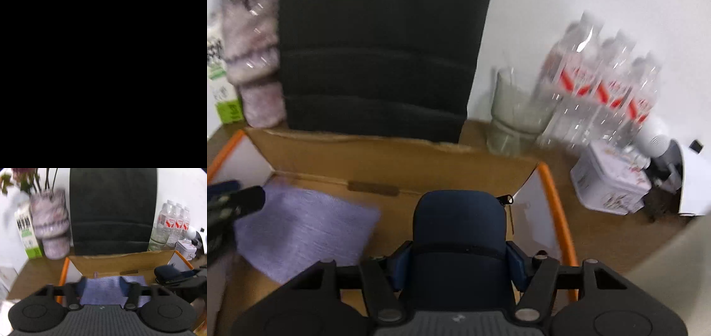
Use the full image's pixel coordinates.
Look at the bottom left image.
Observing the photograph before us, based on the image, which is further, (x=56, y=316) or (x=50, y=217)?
(x=50, y=217)

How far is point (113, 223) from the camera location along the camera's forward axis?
26.7 cm

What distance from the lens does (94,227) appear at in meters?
0.27

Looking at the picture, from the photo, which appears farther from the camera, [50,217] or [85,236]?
[85,236]

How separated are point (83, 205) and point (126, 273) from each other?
0.22 metres

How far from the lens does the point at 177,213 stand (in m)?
0.32

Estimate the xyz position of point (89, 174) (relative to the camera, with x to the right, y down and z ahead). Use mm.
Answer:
(-36, -211, 187)

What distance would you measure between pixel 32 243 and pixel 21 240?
0.166ft

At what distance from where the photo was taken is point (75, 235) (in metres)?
0.28

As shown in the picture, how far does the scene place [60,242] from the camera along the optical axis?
302mm

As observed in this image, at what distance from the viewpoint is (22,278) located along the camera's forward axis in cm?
23.5

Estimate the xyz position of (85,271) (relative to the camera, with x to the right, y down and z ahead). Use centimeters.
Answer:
(-4.6, 4.3, 24.9)

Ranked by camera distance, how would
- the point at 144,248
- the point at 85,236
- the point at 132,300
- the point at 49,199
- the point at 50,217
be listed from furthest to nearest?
the point at 144,248
the point at 85,236
the point at 50,217
the point at 49,199
the point at 132,300

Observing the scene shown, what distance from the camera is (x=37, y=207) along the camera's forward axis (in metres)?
0.20

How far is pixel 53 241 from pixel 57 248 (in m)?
0.03

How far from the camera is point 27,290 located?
0.20m

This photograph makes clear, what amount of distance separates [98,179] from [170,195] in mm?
337

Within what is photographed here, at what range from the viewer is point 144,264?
0.26 metres

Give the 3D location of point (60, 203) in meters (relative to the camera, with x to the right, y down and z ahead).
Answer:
(-0.123, -0.150, 0.235)

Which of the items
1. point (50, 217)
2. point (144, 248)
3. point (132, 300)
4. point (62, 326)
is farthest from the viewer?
point (144, 248)

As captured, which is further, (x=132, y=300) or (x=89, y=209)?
(x=89, y=209)

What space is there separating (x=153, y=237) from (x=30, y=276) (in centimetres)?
46.5

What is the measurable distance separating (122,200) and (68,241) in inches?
9.18
